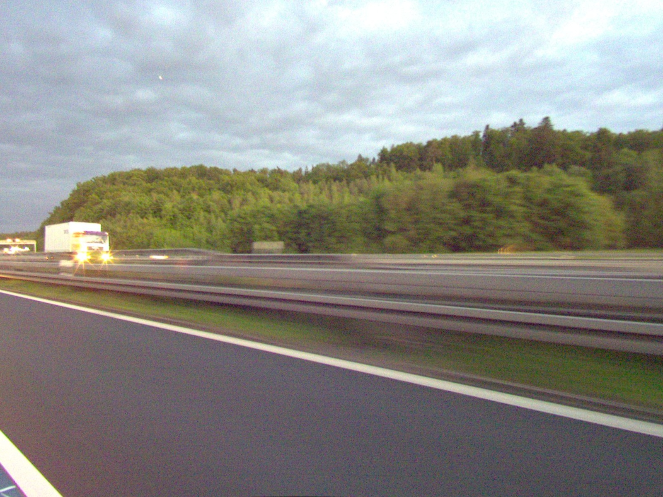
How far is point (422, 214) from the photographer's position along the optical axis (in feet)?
245

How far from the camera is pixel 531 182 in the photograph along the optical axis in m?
75.2

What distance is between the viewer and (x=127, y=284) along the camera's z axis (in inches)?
433

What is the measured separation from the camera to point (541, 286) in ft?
16.7

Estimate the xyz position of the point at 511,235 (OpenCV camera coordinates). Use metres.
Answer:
(30.80, -2.15, 73.59)

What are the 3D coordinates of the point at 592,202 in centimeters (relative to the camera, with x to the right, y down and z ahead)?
(4336, -744, 7244)

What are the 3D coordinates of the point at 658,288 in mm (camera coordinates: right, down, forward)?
(3281, 390, 4424)

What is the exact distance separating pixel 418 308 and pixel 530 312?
142 centimetres

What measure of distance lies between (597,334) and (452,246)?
7653 centimetres

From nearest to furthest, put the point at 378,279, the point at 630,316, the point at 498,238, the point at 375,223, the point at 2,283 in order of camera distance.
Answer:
the point at 630,316
the point at 378,279
the point at 2,283
the point at 498,238
the point at 375,223

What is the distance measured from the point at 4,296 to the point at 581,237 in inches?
3075

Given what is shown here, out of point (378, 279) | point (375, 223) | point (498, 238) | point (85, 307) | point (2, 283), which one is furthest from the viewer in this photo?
point (375, 223)

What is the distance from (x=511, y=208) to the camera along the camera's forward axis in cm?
7155

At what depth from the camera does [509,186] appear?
77.5 metres

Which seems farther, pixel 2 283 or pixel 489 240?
pixel 489 240

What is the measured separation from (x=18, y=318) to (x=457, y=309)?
32.5ft

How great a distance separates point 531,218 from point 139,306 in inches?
2928

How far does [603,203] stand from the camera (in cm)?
8304

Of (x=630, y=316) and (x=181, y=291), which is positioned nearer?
(x=630, y=316)

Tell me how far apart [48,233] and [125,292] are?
35822 mm

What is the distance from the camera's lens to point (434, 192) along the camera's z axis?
7513 centimetres

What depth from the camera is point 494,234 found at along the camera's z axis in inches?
3040

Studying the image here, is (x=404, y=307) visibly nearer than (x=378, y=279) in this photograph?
Yes
